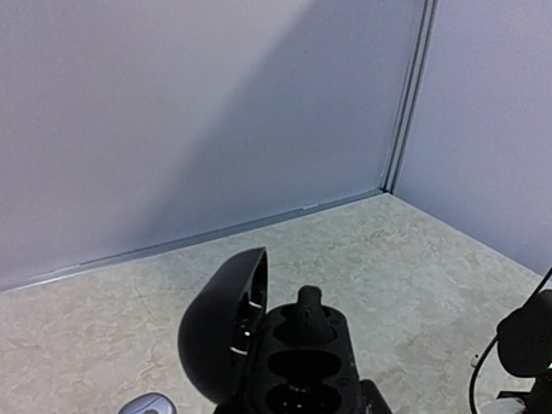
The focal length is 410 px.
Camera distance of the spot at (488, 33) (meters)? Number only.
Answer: 0.780
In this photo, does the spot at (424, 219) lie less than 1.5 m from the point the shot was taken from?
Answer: yes
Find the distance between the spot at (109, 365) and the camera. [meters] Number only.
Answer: 0.437
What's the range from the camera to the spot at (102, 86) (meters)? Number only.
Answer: 0.516
